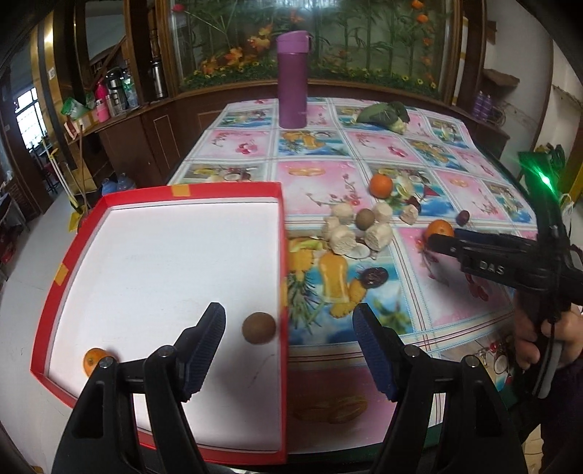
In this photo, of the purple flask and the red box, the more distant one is the purple flask.
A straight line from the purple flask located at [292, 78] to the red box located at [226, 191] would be 30 cm long.
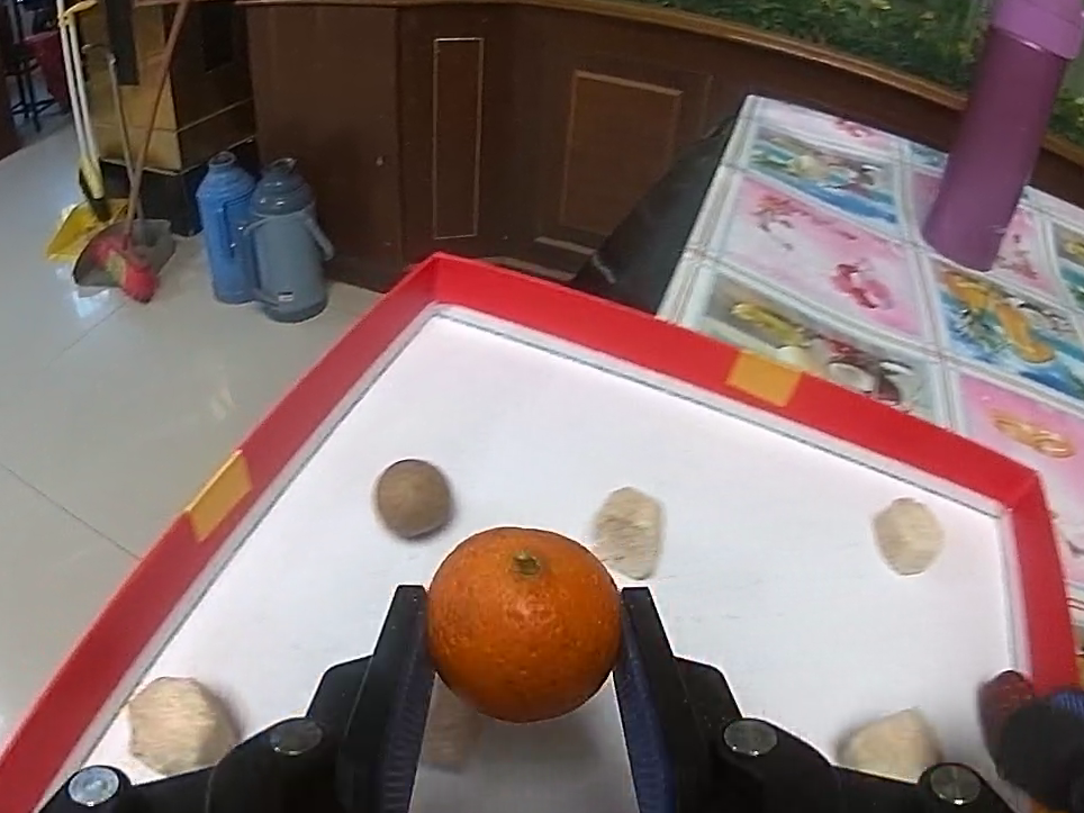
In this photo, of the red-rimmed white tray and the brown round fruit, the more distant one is the red-rimmed white tray.
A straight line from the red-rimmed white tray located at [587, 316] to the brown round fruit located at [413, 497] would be 11 cm long.
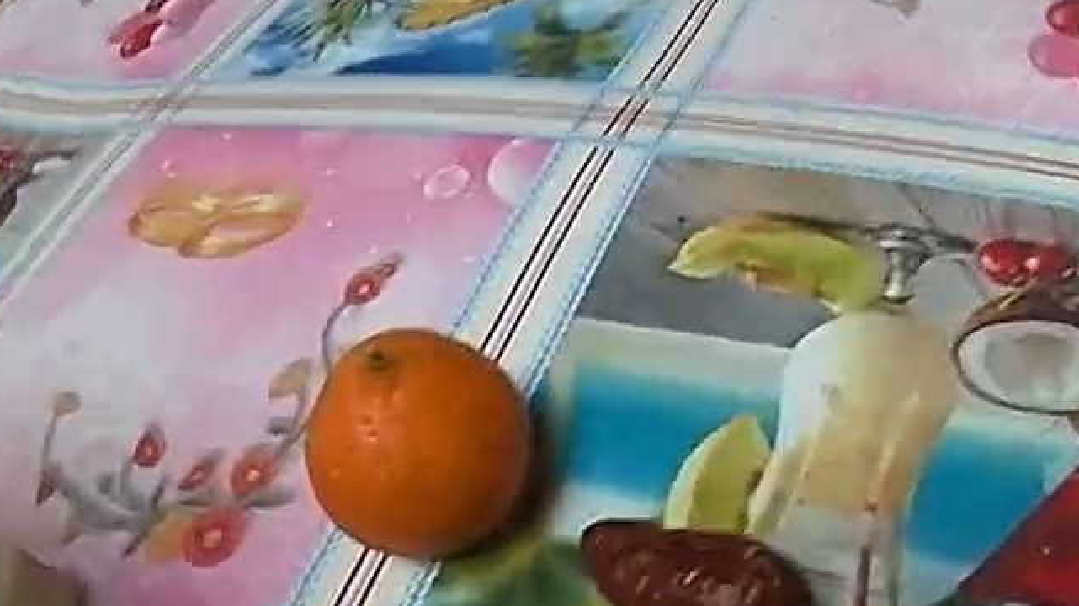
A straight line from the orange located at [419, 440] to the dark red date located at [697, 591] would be 4 cm long.
